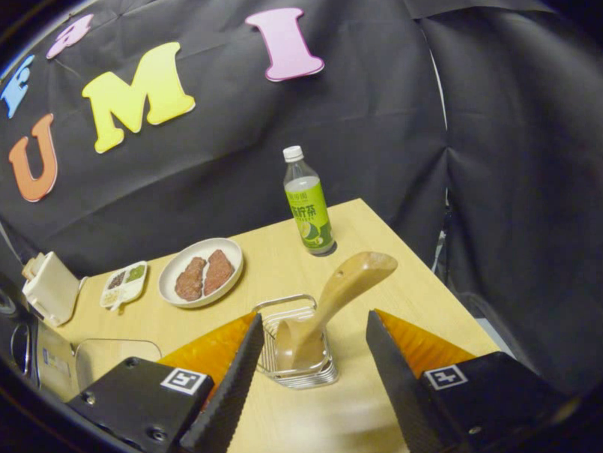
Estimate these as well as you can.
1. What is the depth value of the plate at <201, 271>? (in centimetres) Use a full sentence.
From the lens, the plate at <201, 271> is about 47.0 cm away.
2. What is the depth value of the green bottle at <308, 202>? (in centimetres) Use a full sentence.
From the lens, the green bottle at <308, 202> is about 38.4 cm away.
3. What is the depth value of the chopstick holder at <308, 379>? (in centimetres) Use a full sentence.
From the lens, the chopstick holder at <308, 379> is about 19.9 cm away.
